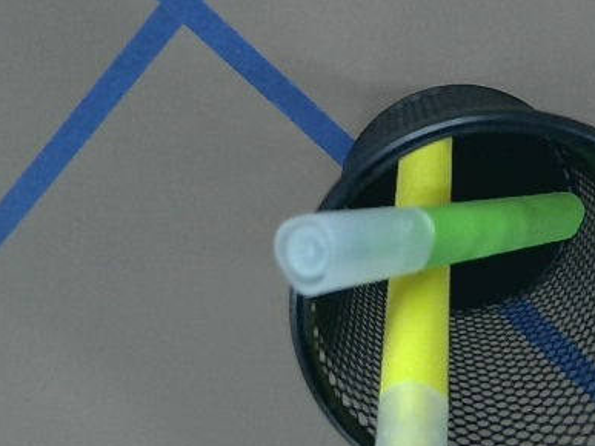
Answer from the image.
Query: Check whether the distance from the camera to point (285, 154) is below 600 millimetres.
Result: Yep
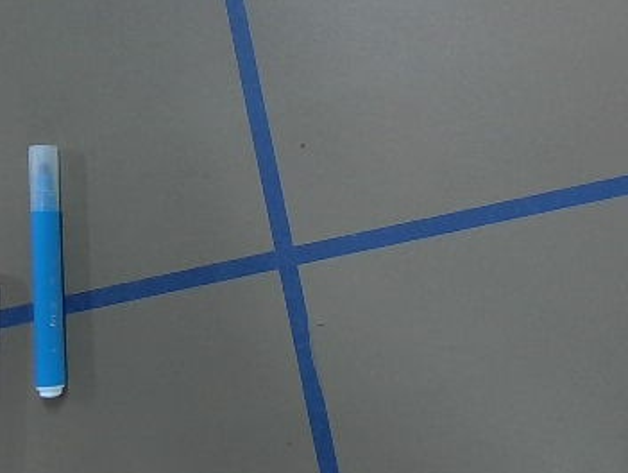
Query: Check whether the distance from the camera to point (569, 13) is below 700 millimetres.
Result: Yep
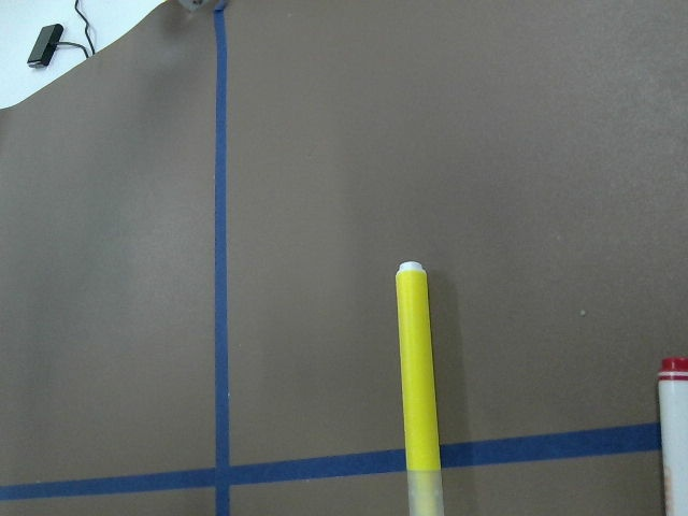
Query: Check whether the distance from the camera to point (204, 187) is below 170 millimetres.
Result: Nope
